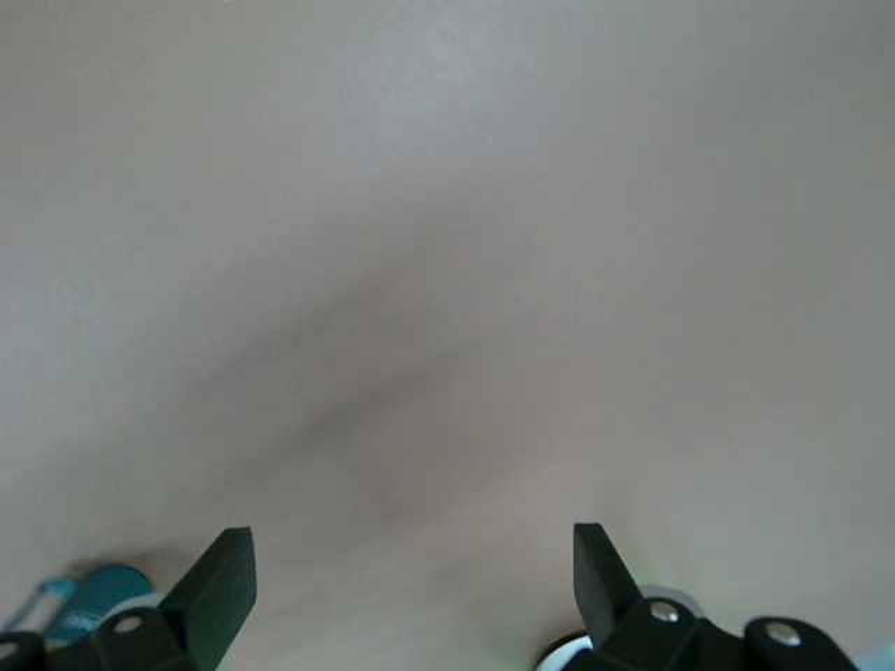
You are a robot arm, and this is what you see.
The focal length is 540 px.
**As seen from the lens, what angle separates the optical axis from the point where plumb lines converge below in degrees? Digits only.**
21

